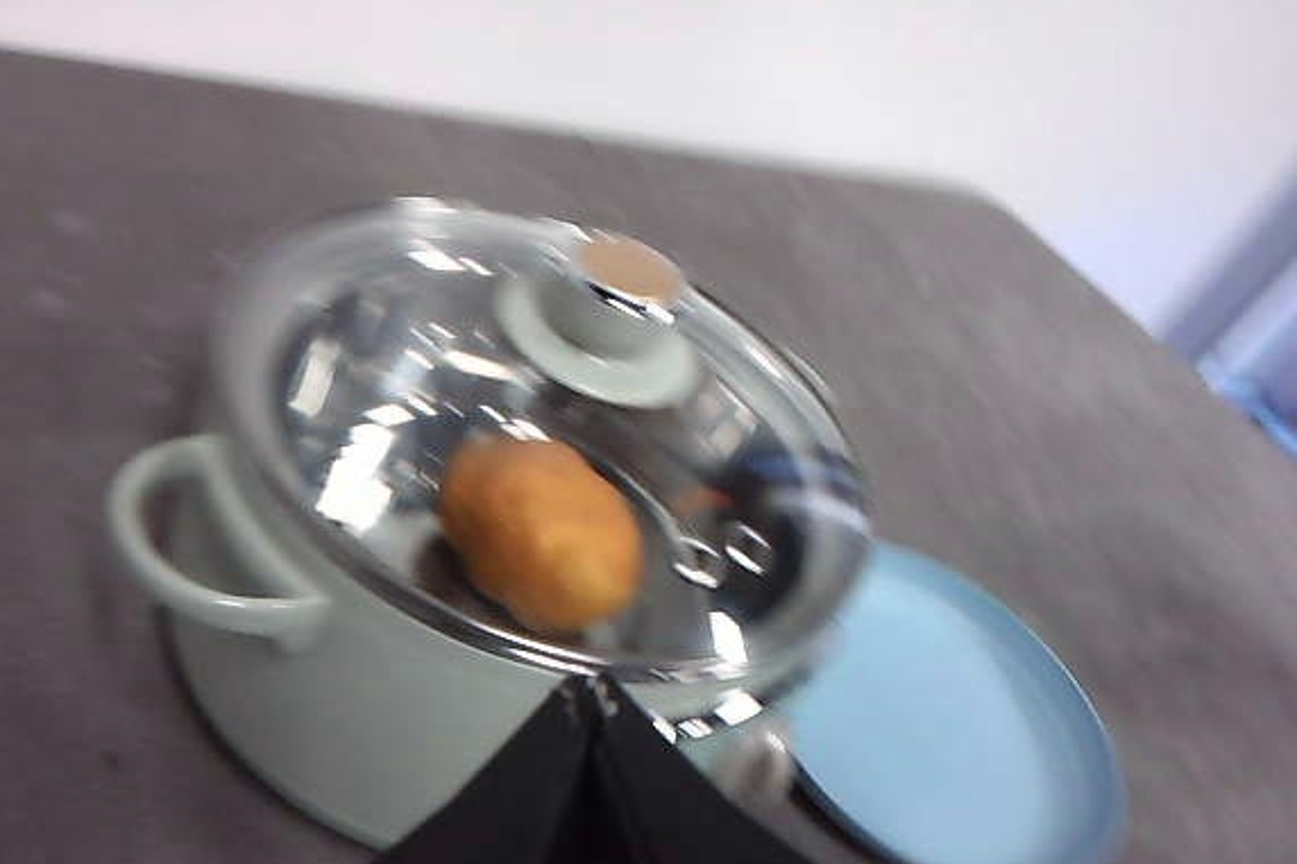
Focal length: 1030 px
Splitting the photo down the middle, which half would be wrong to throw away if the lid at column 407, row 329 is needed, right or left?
left
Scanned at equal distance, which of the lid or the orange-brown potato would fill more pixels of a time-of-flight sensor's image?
the lid
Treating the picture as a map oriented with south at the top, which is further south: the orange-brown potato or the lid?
the lid
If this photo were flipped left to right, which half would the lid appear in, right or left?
right
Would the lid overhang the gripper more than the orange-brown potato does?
yes
